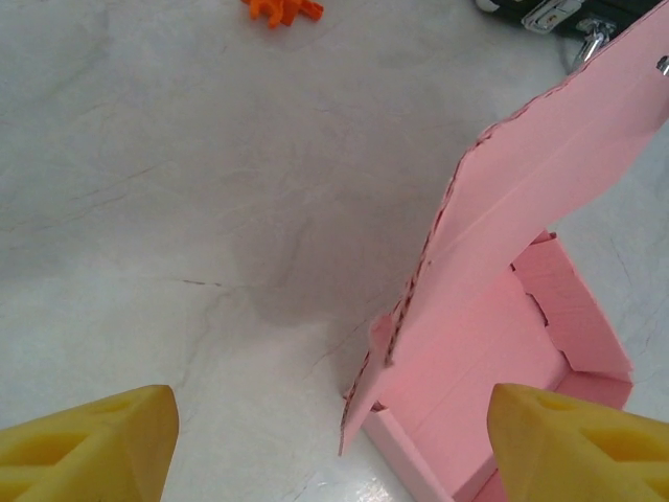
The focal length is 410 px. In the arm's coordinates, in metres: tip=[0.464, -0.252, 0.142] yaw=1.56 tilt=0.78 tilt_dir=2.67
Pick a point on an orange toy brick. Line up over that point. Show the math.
Orange toy brick: pixel (282, 15)
Going straight down, the gripper lands at: (233, 376)
Error right in the picture ≈ 0.014 m
Error up in the picture ≈ 0.197 m
Picture right, in the arm's axes = (cos(yaw), sin(yaw)) = (cos(1.56), sin(1.56)) = (0.011, 1.000)
Picture up, in the arm's axes = (-sin(yaw), cos(yaw)) = (-1.000, 0.011)
Move = error right · picture right + error up · picture up = 0.014 · (0.011, 1.000) + 0.197 · (-1.000, 0.011) = (-0.197, 0.016) m
Target = tip + move = (0.464, -0.252) + (-0.197, 0.016) = (0.267, -0.236) m
Distance to move = √((-0.197)² + 0.016²) = 0.198 m
Already lined up (within 0.02 m)? 0.198 ≥ 0.02, so no
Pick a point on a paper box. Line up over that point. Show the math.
Paper box: pixel (496, 307)
Going straight down, the gripper lands at: (233, 376)
Error right in the picture ≈ 0.168 m
Error up in the picture ≈ 0.038 m
Picture right, in the arm's axes = (cos(yaw), sin(yaw)) = (cos(1.56), sin(1.56)) = (0.011, 1.000)
Picture up, in the arm's axes = (-sin(yaw), cos(yaw)) = (-1.000, 0.011)
Move = error right · picture right + error up · picture up = 0.168 · (0.011, 1.000) + 0.038 · (-1.000, 0.011) = (-0.036, 0.168) m
Target = tip + move = (0.464, -0.252) + (-0.036, 0.168) = (0.428, -0.084) m
Distance to move = √((-0.036)² + 0.168²) = 0.172 m
Already lined up (within 0.02 m)? 0.172 ≥ 0.02, so no
